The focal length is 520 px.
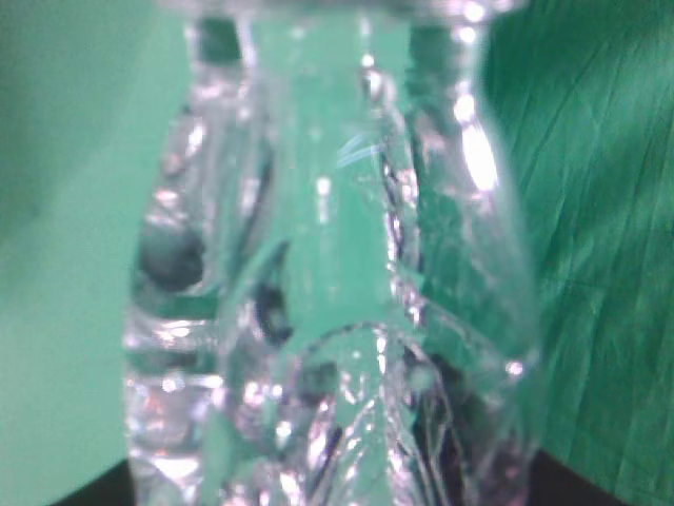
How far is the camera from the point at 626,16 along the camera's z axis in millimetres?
399

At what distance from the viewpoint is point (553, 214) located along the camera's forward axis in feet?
1.298

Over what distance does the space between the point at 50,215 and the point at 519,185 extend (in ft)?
1.096

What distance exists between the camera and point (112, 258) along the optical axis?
0.197m

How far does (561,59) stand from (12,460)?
1.397 feet

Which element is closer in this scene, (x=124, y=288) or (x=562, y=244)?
(x=124, y=288)

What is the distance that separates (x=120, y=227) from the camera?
0.650ft

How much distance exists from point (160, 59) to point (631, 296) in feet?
1.129

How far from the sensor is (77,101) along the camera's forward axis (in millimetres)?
174

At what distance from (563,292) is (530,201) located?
0.238 feet

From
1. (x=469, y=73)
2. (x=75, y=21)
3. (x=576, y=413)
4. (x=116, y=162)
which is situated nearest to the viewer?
(x=75, y=21)

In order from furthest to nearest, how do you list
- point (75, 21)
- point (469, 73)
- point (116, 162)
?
point (469, 73)
point (116, 162)
point (75, 21)

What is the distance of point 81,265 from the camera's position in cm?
18.6

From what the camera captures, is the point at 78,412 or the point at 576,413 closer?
the point at 78,412

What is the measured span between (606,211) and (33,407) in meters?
0.373

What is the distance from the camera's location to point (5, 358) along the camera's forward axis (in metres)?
0.167

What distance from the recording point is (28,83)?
158 mm

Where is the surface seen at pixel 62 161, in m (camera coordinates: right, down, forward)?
(-0.092, -0.024, 0.173)

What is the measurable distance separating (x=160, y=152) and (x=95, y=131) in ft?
0.103

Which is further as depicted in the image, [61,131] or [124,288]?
[124,288]

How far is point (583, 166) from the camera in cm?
39.3

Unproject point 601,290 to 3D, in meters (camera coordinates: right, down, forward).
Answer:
(0.191, 0.040, 0.378)

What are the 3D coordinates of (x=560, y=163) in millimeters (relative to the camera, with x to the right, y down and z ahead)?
(170, -54, 398)
